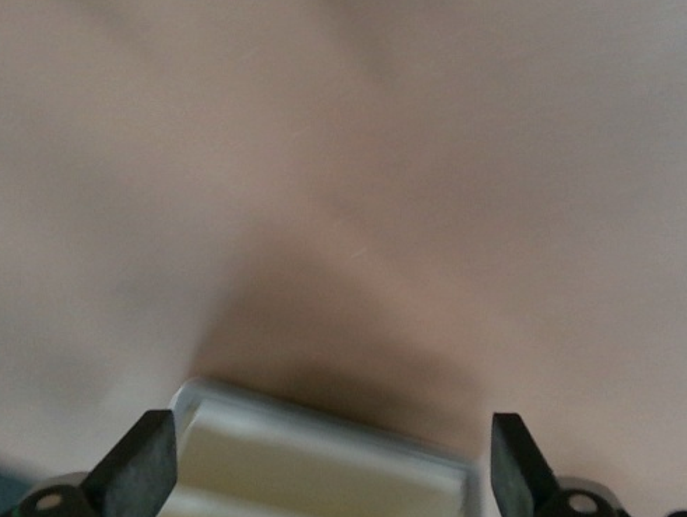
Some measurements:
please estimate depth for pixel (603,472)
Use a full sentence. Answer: Pixel (603,472) sits 46.9 cm from the camera.
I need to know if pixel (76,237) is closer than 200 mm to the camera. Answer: no
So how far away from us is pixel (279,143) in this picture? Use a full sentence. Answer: The camera sees pixel (279,143) at a depth of 25.8 cm.
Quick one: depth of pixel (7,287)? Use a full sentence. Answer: The camera is separated from pixel (7,287) by 39.9 cm.
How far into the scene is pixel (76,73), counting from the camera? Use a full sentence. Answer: Pixel (76,73) has a depth from the camera of 24.8 cm.
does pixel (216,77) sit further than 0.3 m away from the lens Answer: no
